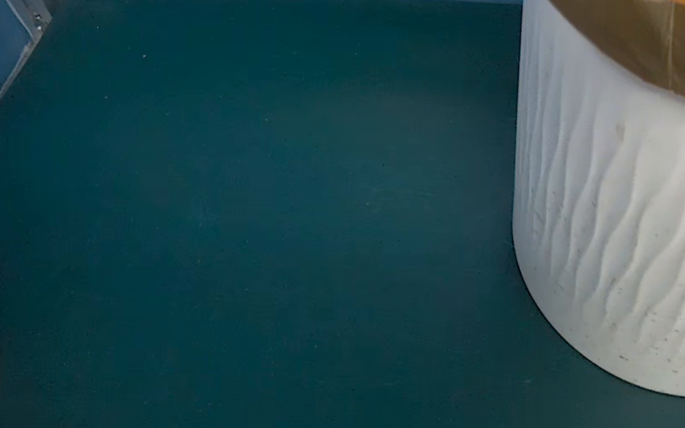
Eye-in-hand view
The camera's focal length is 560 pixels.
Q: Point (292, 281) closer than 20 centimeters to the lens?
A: no
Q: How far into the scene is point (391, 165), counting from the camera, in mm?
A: around 420 millimeters
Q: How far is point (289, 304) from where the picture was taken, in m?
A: around 0.373 meters
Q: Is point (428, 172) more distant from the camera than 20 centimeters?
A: yes
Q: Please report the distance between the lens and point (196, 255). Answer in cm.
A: around 40.2 centimeters
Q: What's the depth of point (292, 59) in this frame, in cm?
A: around 48.9 centimeters
